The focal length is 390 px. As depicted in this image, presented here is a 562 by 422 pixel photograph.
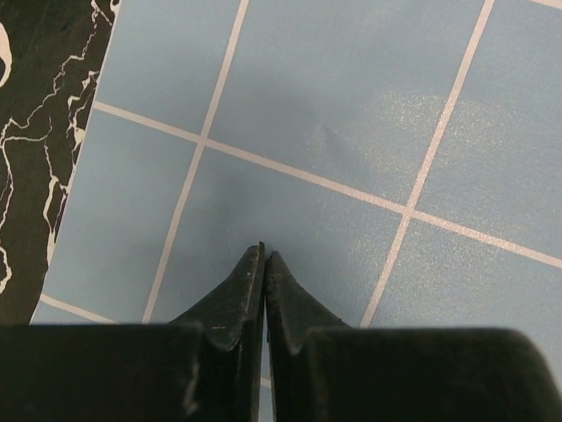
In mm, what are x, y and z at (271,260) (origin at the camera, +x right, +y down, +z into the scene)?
(-3, 17, 132)

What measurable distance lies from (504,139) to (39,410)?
0.159m

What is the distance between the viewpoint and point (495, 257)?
0.151 meters

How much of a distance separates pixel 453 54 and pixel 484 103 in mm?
21

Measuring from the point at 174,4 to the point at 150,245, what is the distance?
0.305 ft

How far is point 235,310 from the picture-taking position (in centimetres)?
8.9

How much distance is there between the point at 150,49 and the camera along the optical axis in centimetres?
14.8

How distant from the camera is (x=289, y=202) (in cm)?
15.3

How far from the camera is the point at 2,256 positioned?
161 mm

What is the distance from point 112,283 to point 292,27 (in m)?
0.122

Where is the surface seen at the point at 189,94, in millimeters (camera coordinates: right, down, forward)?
(-35, -44, 149)

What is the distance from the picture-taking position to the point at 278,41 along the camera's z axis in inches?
5.71

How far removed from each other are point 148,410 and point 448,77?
149mm

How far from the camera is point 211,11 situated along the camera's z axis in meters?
0.145

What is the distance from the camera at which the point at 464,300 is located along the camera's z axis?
0.506ft

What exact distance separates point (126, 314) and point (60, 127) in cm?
8.0

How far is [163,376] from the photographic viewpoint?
0.103ft

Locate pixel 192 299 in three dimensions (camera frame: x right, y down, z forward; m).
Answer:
(-0.036, 0.036, 0.158)
